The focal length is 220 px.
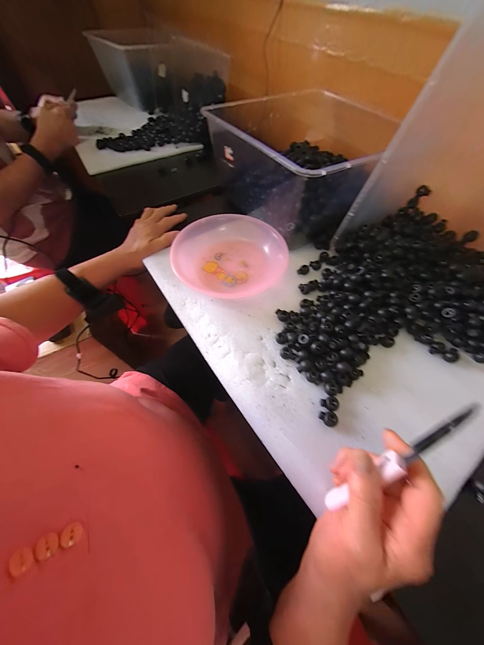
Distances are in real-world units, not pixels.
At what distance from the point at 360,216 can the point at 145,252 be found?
0.386 meters

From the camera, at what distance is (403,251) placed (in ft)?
1.192

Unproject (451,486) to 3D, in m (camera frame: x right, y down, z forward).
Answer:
(0.227, 0.177, 0.236)

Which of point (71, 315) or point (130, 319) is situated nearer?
point (71, 315)

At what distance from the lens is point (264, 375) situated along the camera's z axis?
0.988 ft

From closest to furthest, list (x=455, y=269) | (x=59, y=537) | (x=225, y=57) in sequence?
(x=59, y=537), (x=455, y=269), (x=225, y=57)

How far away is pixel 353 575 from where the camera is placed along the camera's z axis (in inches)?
6.26

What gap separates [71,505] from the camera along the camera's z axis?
154 millimetres

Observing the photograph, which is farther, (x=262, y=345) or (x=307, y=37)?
(x=307, y=37)

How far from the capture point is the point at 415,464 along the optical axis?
177mm

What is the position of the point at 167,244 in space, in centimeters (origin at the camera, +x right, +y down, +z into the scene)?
(-14.3, -14.8, 41.7)

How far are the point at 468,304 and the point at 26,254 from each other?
105.9 centimetres

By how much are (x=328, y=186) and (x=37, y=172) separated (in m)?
0.754

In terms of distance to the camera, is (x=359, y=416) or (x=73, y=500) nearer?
(x=73, y=500)

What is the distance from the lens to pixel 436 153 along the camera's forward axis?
342 millimetres

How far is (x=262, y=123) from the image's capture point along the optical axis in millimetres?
477

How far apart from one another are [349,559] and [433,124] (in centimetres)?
50.3

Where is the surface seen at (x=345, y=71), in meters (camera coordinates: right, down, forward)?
(0.269, -0.652, 0.567)

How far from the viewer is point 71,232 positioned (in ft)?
2.246

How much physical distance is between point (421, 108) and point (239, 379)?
1.361 ft

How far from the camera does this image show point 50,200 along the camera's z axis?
25.66 inches

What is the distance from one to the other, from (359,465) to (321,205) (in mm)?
392

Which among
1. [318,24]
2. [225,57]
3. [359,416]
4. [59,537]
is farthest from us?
[225,57]
